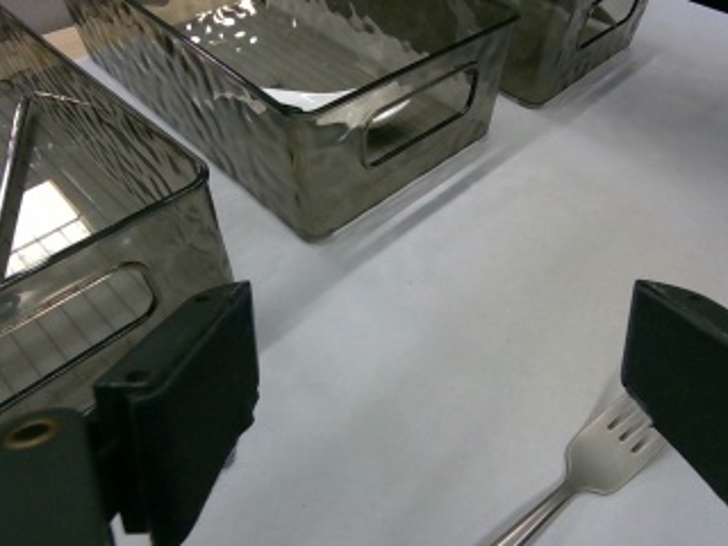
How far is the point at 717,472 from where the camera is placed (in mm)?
72

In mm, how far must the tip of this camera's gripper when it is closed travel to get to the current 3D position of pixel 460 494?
100

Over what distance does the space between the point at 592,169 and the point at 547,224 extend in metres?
0.063

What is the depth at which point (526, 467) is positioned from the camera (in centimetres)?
18.4

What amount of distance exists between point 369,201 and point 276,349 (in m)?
0.094

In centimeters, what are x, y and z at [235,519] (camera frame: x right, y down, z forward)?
(-4.4, 8.6, 17.5)

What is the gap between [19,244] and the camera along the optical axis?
252 mm

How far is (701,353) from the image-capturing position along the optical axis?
0.243 feet

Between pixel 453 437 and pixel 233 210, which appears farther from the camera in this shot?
pixel 233 210

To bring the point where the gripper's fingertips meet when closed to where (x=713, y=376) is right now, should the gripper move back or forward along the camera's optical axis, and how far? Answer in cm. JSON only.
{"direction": "back", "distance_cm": 4.0}

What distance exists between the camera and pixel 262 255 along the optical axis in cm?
25.1

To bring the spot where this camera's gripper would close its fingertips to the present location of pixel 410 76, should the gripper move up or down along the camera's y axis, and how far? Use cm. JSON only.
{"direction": "up", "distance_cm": 9.7}

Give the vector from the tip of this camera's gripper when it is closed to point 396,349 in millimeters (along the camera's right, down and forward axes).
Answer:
(-4, 26, 105)

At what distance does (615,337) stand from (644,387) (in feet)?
0.480

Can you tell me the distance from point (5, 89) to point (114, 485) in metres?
0.361

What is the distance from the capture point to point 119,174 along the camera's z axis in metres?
0.264

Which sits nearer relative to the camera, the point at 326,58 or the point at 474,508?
the point at 474,508

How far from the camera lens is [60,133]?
304 mm

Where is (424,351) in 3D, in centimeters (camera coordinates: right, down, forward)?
(2.7, 3.5, 21.6)

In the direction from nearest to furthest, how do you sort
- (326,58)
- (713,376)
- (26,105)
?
(713,376), (26,105), (326,58)

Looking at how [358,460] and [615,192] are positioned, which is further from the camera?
[615,192]

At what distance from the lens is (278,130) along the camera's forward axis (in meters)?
0.211

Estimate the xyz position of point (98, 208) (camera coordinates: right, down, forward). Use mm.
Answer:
(-138, -34, 268)

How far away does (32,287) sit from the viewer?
0.149 m

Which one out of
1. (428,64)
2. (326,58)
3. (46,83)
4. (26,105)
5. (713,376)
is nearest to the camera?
(713,376)

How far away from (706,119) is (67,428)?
16.11 inches

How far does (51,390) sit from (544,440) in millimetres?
181
